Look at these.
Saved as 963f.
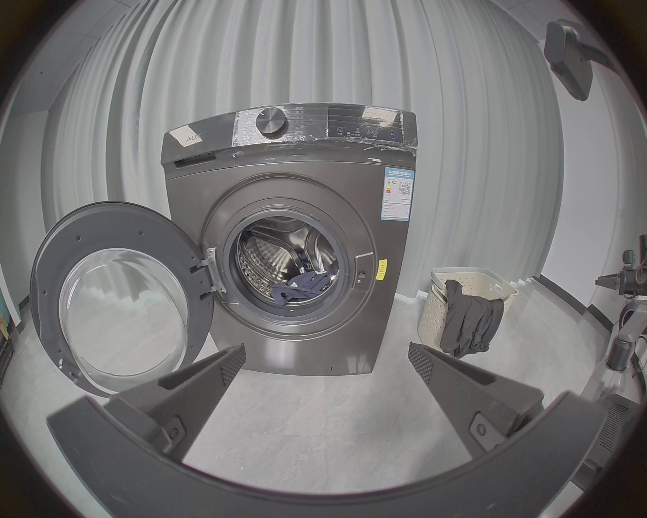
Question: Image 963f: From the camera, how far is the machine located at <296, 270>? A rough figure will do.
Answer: 759mm

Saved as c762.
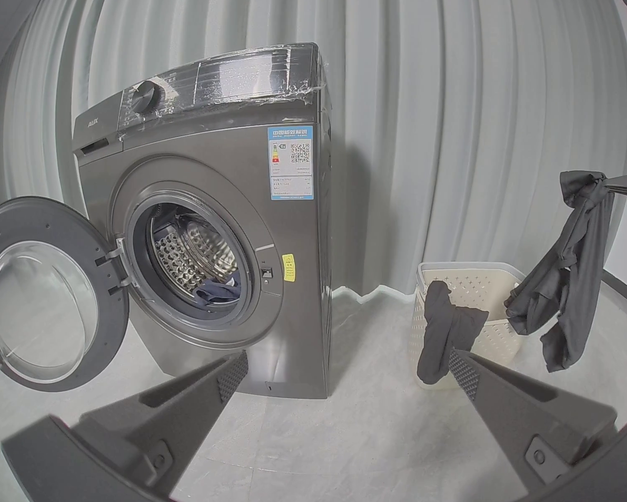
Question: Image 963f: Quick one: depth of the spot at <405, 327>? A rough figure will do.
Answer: 849mm

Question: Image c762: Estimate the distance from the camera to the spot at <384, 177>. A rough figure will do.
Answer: 823mm

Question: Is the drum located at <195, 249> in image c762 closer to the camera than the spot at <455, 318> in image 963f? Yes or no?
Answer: no

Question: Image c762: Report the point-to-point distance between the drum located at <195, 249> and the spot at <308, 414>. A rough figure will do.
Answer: 660mm

